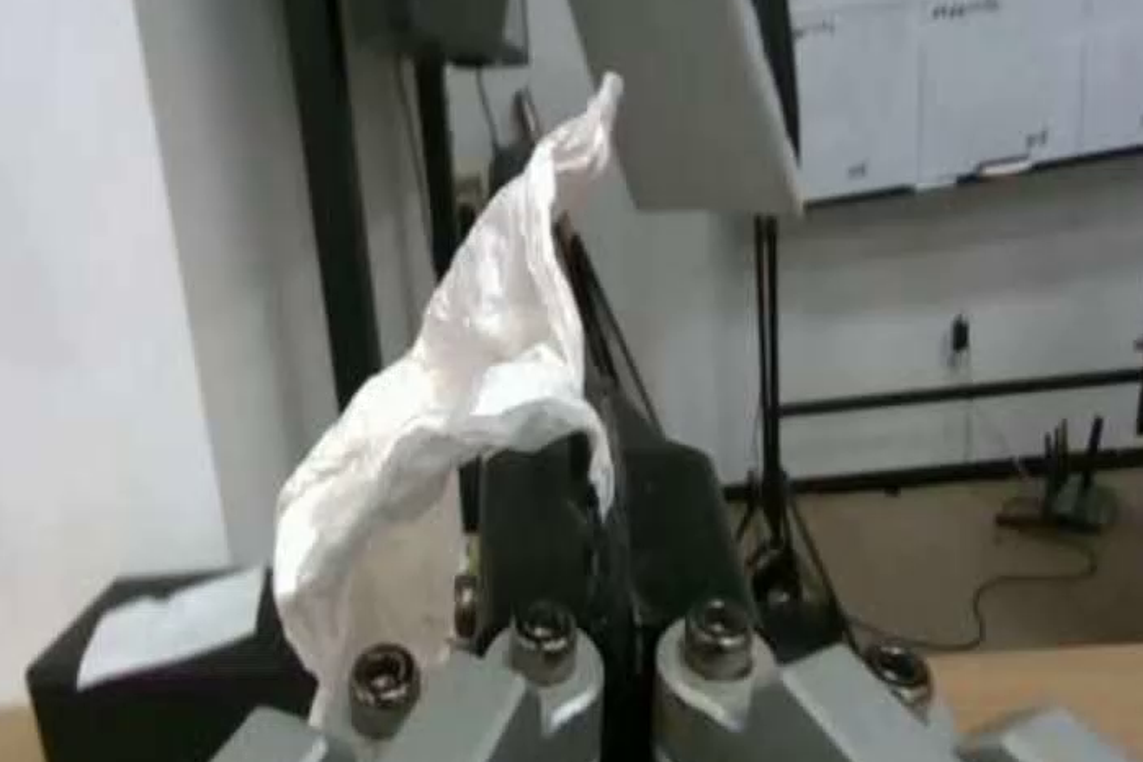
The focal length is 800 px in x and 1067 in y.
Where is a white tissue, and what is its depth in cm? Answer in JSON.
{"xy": [146, 633], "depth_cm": 57.2}
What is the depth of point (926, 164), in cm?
241.6
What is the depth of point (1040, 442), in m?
2.700
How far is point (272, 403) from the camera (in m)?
0.757
